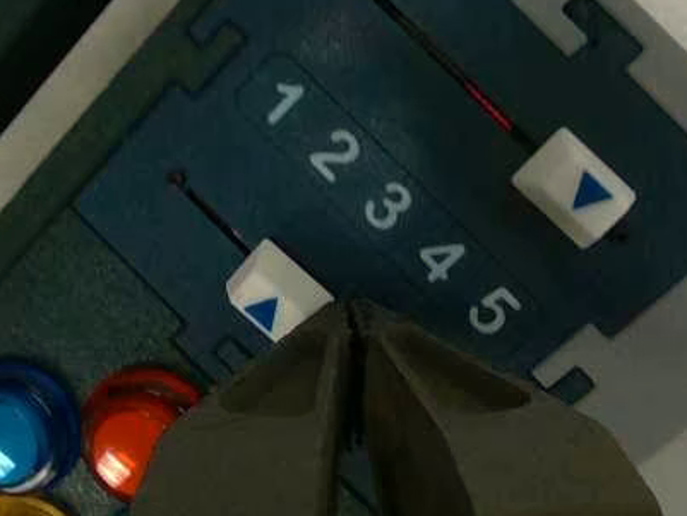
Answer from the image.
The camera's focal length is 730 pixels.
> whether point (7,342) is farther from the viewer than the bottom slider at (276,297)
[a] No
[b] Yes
b
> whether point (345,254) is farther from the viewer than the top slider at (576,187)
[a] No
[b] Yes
b
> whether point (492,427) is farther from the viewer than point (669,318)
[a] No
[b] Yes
a
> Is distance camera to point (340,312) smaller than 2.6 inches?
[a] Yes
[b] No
b
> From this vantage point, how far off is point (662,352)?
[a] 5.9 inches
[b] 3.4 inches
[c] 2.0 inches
a
